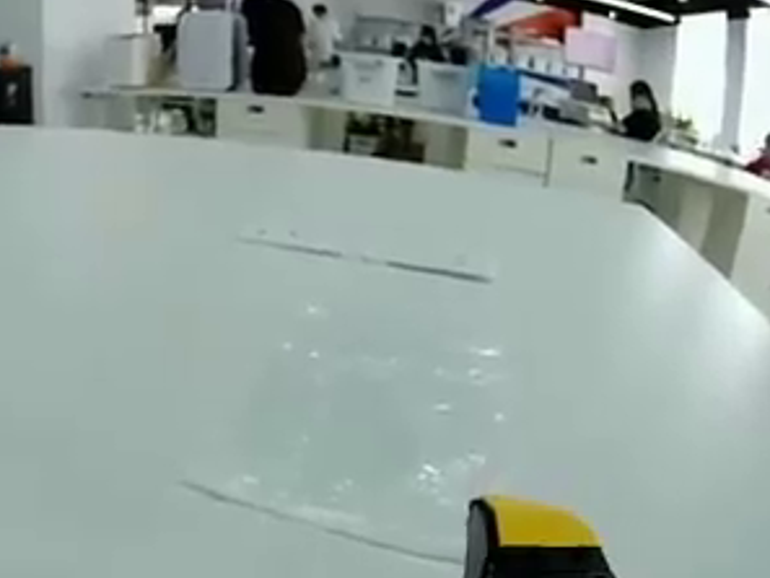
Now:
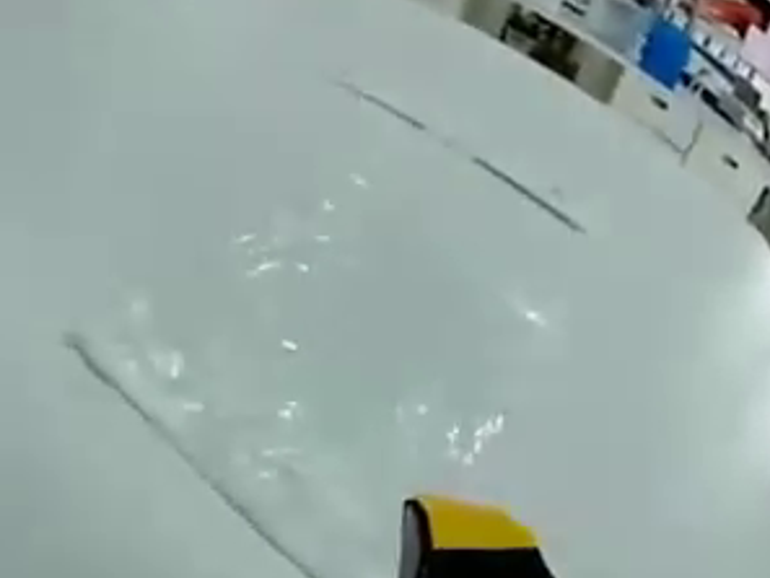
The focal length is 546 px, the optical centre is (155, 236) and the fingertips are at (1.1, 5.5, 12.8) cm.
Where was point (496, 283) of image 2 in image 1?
[450, 346]
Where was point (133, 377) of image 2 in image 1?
[241, 491]
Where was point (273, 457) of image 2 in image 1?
[360, 506]
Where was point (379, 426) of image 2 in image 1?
[416, 467]
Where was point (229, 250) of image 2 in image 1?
[250, 388]
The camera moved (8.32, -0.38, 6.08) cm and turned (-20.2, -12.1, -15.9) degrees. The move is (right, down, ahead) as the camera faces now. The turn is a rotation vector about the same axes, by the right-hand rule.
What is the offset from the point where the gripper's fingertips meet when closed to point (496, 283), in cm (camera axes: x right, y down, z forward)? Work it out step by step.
Match in image 1: (450, 346)
Lens distortion: too large to triangulate
Depth by eye ≈ 28.8 cm
Right of the camera ≈ 20.9 cm
Down from the camera ≈ 2.9 cm
From the fingertips = (right, down, depth) - fingertips = (20.9, 2.9, 28.8) - (1.1, 5.5, 12.8) = (19.8, -2.6, 16.0) cm
Is that point where the fingertips would close? no
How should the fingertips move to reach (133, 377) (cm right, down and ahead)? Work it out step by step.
Match in image 1: (241, 491)
Lens distortion: large, but it has little effect on this depth
Corrected for the turn = (241, 491) rotated by (20.2, 12.1, 15.9) degrees = (304, 318)
Disparity in x = 304 - 133 = 171 px
Pixels from centre = 304 - 155 = 149 px
Depth = (focal length * move right - pixels from centre * move ahead) / disparity = (546 * 8.32 - 149 * 6.08) / 171 = (4542.72 - 905.92) / 171 = 3636.8 / 171 = 21.3 cm
Right of the camera = (x - centre x) * depth / focal length = (133 - 155) * 21.3 / 546 = -0.9 cm
Down from the camera = (y - centre y) * depth / focal length = (377 - 236) * 21.3 / 546 = 5.5 cm
From the fingertips = (right, down, depth) - fingertips = (-0.9, 5.5, 21.3) - (1.1, 5.5, 12.8) = (-2.0, 0.0, 8.5) cm
Is that point where the fingertips would close? no
